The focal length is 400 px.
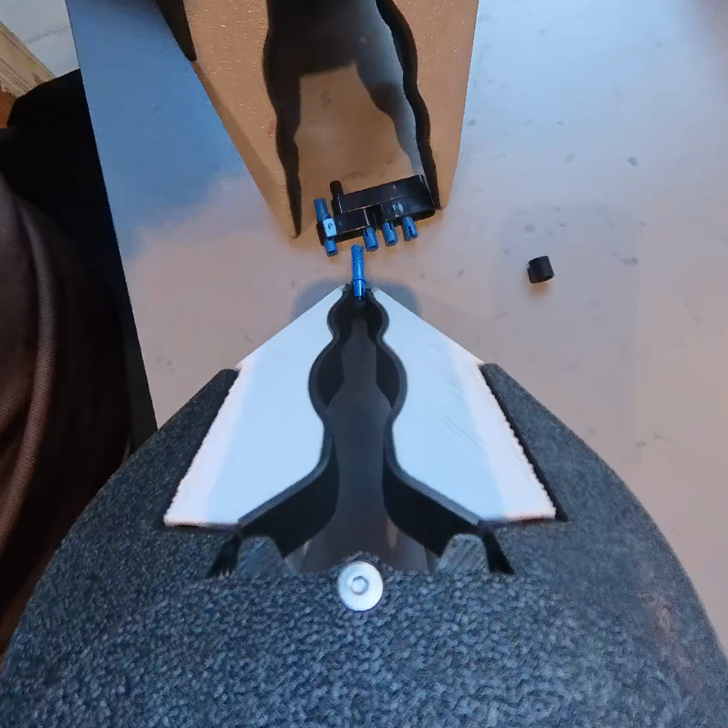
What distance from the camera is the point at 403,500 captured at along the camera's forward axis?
2.94 inches

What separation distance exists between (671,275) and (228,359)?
0.562ft

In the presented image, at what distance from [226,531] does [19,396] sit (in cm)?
18.4

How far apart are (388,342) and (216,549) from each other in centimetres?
6.2

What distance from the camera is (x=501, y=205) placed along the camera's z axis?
0.15 metres

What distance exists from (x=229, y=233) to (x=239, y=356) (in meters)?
0.05

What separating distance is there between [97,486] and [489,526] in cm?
24.4

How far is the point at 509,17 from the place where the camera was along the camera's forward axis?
16.6cm

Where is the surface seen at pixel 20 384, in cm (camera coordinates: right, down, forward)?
(-16.1, 0.9, 18.7)

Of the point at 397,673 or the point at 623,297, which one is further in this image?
the point at 623,297

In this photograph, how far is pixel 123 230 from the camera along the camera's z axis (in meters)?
0.17

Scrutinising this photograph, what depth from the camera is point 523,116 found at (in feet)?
0.52

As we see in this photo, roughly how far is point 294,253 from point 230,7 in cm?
7.9

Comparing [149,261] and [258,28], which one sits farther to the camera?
[149,261]

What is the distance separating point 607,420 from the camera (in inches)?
5.59

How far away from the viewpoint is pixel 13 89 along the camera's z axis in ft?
2.16

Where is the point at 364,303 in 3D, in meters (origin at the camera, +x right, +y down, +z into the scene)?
(0.000, -0.024, 0.153)

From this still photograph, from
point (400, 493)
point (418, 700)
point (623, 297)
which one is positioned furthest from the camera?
point (623, 297)

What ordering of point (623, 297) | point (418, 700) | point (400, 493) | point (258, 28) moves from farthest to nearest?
point (623, 297)
point (258, 28)
point (400, 493)
point (418, 700)

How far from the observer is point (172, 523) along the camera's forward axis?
6.5 cm

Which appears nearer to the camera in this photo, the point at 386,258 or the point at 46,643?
the point at 46,643

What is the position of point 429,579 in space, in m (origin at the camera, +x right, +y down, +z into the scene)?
(0.009, 0.028, 0.055)

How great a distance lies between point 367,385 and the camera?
0.15m
